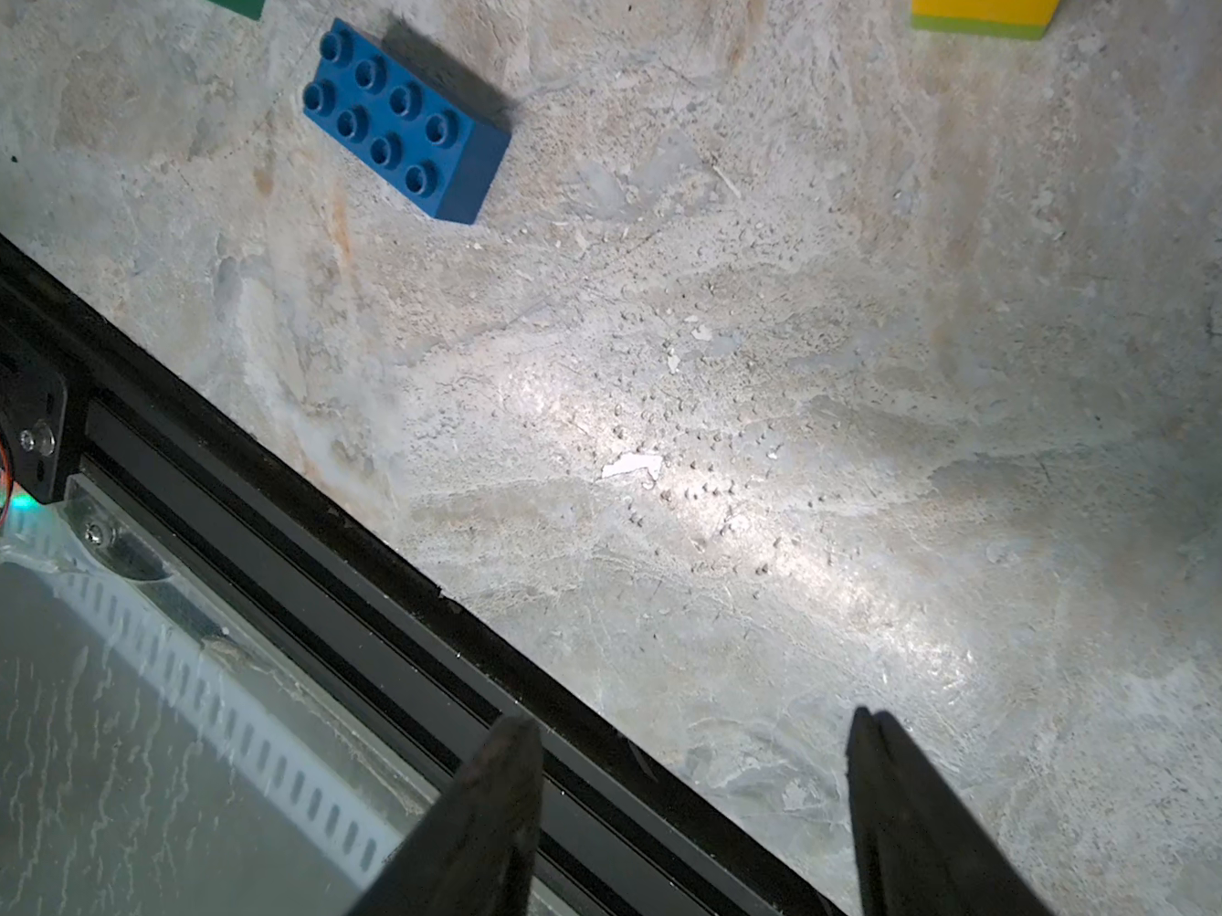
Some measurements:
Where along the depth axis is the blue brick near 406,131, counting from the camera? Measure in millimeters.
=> 192mm.
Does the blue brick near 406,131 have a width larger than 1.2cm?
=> Yes
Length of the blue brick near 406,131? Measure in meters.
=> Somewhere around 0.065m.
